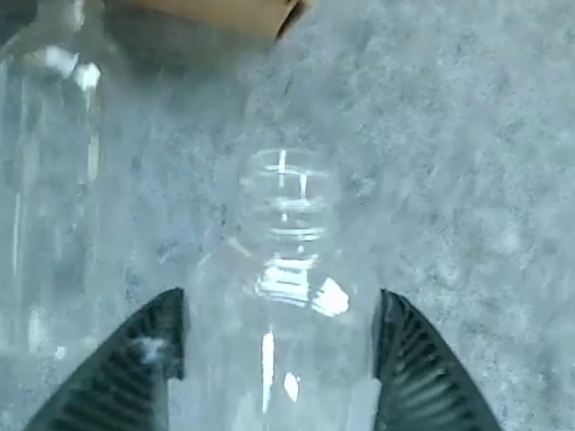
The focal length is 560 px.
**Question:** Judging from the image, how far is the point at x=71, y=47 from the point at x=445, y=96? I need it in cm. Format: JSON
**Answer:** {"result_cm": 13.7}

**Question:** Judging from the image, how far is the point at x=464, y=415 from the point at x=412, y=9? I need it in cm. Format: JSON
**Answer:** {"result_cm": 16.4}

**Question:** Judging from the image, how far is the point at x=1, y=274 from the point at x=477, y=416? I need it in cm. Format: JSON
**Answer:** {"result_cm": 16.2}

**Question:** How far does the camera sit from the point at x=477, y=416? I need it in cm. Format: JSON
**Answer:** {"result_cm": 8.9}

